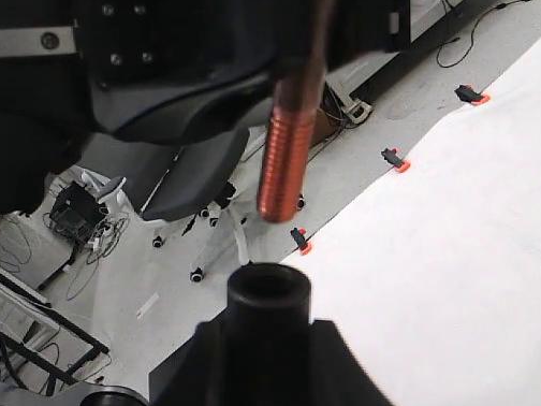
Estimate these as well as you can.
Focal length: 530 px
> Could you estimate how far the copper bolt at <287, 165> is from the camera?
Around 10.2 cm.
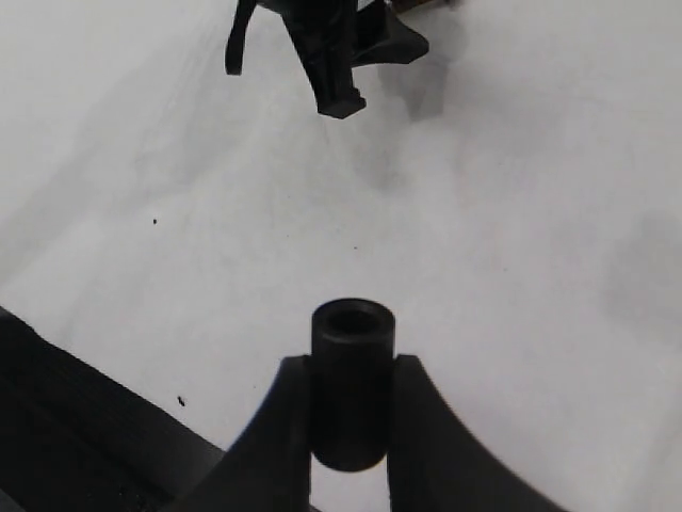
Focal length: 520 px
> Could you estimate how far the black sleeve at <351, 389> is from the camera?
Around 10.2 cm.
